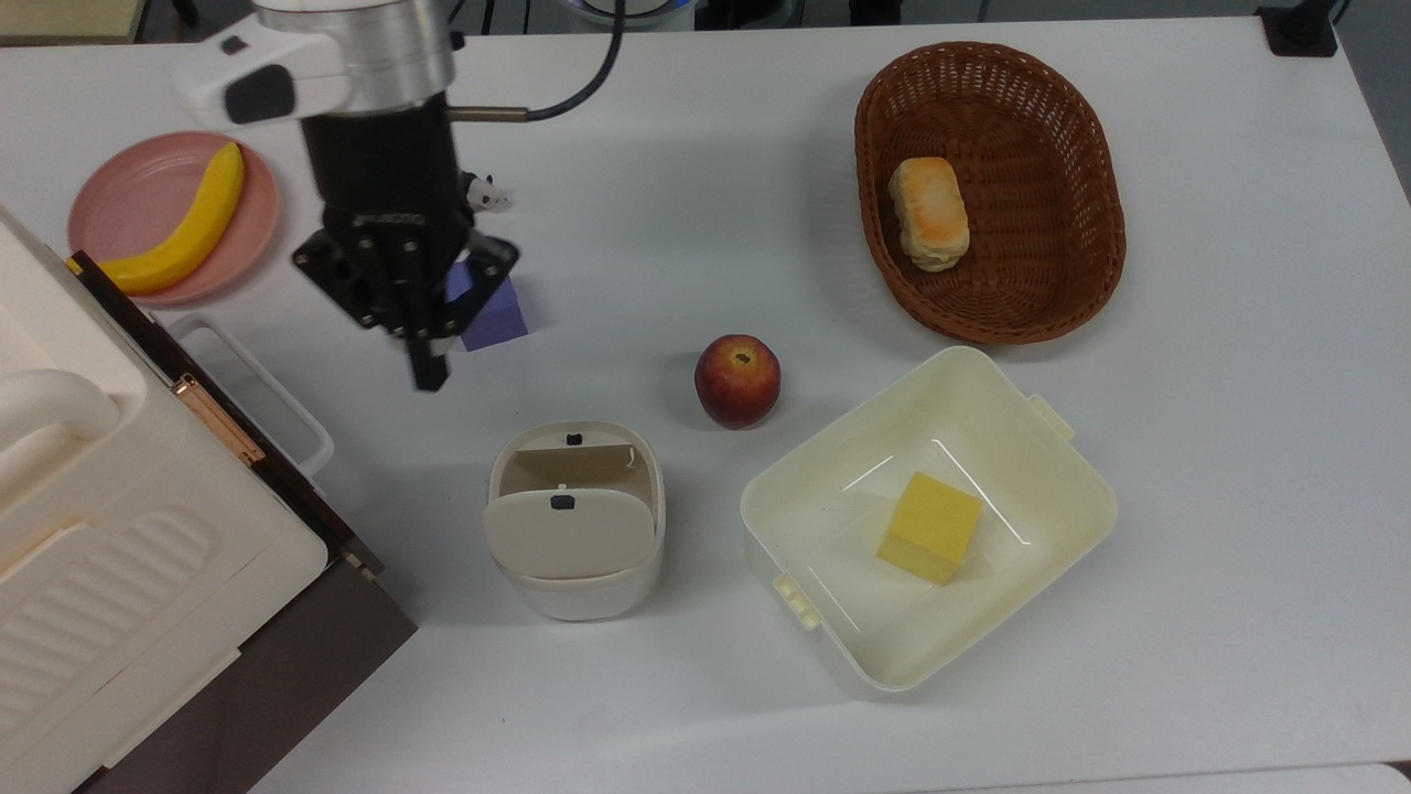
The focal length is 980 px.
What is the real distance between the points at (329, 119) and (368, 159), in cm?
3.2
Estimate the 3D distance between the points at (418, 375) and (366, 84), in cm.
18.8
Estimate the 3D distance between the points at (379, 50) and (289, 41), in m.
0.038
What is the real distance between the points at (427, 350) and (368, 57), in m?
0.180
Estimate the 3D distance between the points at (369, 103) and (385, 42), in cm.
2.9
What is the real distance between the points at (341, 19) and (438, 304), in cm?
18.2
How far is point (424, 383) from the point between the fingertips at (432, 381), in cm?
1.0
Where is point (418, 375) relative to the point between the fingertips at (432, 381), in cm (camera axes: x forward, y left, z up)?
-1.5, 0.4, 0.3
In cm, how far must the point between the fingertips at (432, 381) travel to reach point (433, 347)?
3.1
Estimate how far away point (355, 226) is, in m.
0.534
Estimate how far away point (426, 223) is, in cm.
52.6
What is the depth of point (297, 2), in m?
0.434
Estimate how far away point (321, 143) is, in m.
0.481
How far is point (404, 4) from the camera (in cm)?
44.7
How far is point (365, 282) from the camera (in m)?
0.578
